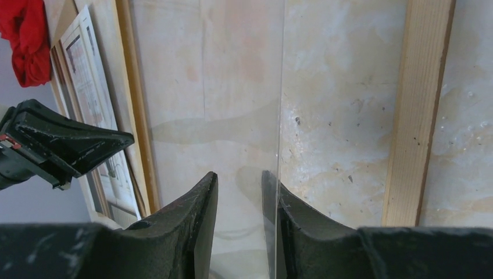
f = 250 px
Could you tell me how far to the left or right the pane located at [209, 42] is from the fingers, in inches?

1.2 in to the left

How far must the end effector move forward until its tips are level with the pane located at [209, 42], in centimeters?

approximately 14.3 cm

